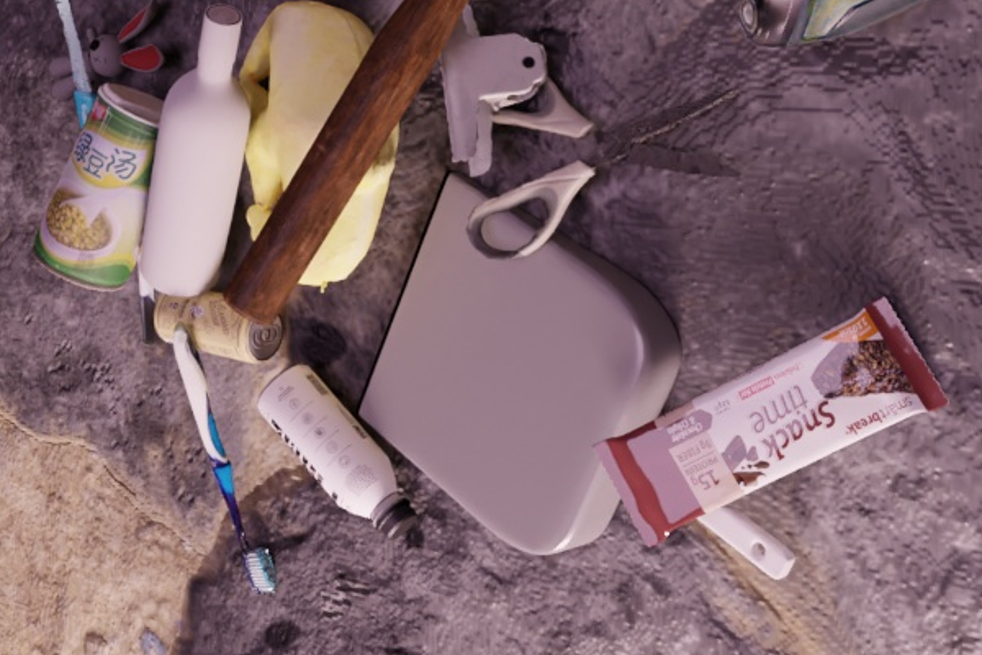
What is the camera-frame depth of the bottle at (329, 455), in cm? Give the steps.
Opposite edges: (275, 375), (419, 546)
Real size across the line of sight ≈ 13.2 cm
Apparent size = √((419 − 275)² + (546 − 375)²) = 224 px
Focal length ≈ 1500 px
Depth = focal length × real size / apparent size = 1500 × 13.2 / 224 = 88.4 cm
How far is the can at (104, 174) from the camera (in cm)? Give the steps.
Opposite edges: (139, 90), (75, 284)
Real size across the line of sight ≈ 13.0 cm
Apparent size = √((139 − 75)² + (284 − 90)²) = 204 px
Depth = focal length × real size / apparent size = 1500 × 13.0 / 204 = 95.6 cm
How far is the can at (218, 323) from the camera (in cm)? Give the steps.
Opposite edges: (153, 308), (283, 340)
Real size across the line of sight ≈ 8.4 cm
Apparent size = √((283 − 153)² + (340 − 308)²) = 134 px
Depth = focal length × real size / apparent size = 1500 × 8.4 / 134 = 94.0 cm
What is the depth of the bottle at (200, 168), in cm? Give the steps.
Opposite edges: (224, 4), (176, 296)
Real size across the line of sight ≈ 17.6 cm
Apparent size = √((224 − 176)² + (296 − 4)²) = 296 px
Depth = focal length × real size / apparent size = 1500 × 17.6 / 296 = 89.2 cm
